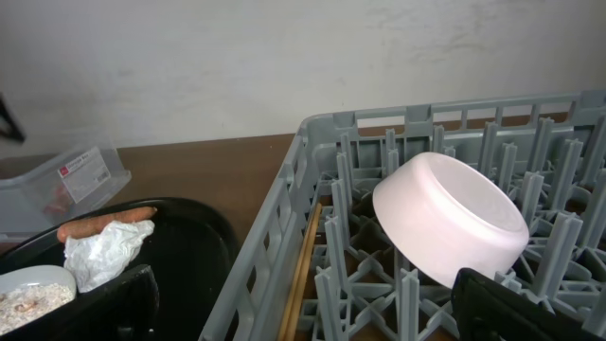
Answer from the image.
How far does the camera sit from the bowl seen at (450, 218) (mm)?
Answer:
207 mm
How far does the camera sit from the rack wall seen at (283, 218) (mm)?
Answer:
289 mm
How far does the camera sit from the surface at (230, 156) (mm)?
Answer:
611 mm
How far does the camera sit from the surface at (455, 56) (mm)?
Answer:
538 mm
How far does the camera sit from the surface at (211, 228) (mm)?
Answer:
408 mm
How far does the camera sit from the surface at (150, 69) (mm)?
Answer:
649 mm
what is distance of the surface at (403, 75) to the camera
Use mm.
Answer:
568 mm
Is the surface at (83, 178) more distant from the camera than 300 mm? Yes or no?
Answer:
Yes
